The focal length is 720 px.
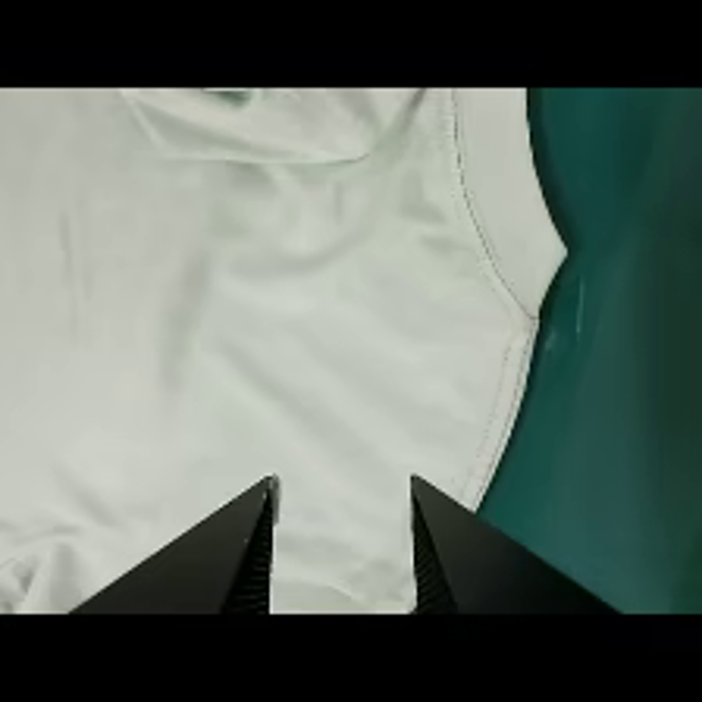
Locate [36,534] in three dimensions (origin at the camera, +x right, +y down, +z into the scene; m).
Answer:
(-0.145, 0.078, 0.389)

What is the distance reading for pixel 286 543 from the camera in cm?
35.9

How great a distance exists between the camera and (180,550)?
0.125 metres

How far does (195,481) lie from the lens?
35.9 cm

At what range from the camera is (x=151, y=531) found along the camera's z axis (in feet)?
1.225

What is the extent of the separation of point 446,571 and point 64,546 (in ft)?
0.977

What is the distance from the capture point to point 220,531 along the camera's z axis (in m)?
0.134

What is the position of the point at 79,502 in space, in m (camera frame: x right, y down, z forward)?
(-0.118, 0.059, 0.377)

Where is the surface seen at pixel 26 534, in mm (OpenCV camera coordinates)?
(-150, 78, 390)

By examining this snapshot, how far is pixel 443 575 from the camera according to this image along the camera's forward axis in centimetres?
14.2

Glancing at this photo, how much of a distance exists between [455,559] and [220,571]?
4.5 centimetres

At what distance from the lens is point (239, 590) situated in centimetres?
13.2

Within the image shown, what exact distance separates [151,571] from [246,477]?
0.784 feet

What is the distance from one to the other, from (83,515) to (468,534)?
11.36 inches

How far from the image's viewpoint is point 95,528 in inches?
14.97

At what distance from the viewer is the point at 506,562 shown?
0.398 feet

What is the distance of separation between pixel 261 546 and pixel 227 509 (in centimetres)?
1.0
